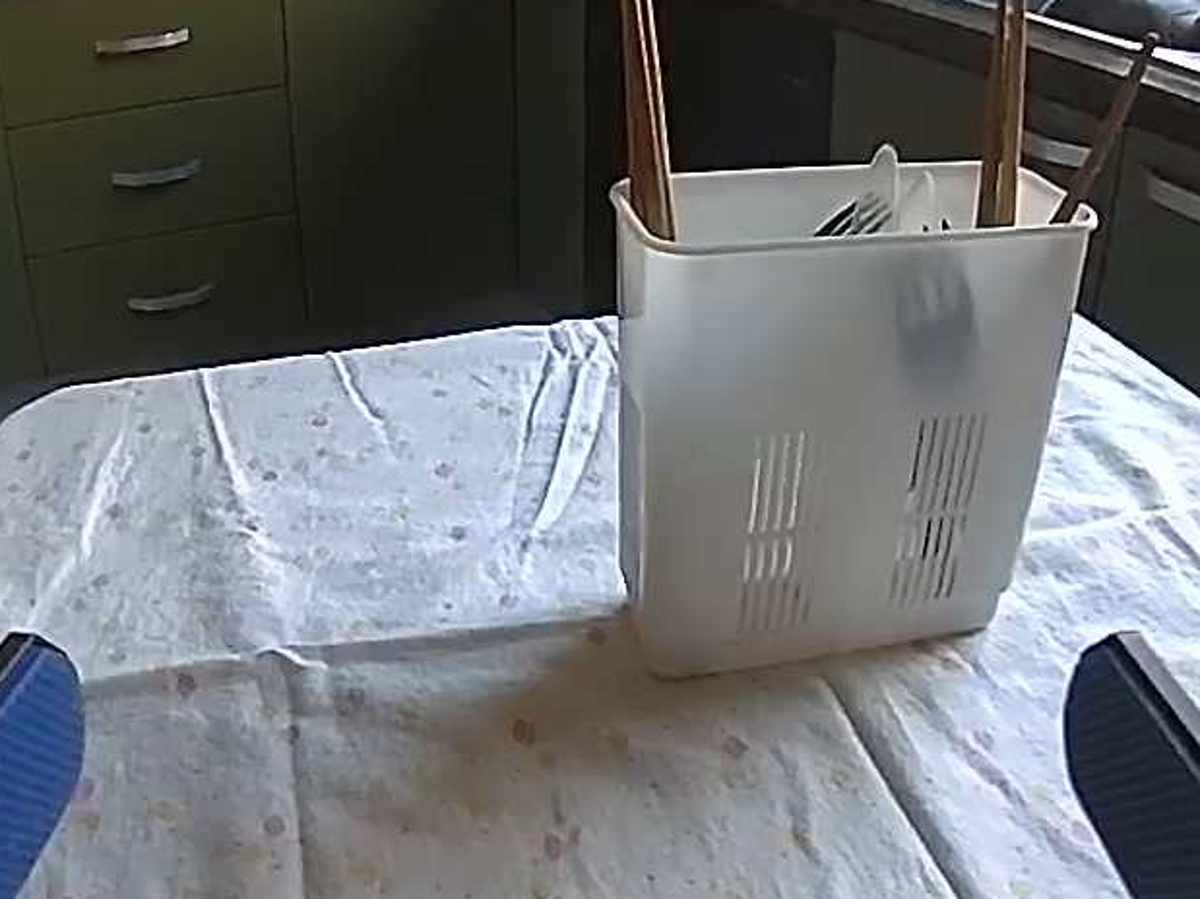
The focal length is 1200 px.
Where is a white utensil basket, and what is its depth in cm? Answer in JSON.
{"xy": [834, 407], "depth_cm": 34.8}
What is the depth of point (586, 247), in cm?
192.8
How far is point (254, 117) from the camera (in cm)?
190.1
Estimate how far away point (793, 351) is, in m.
0.337
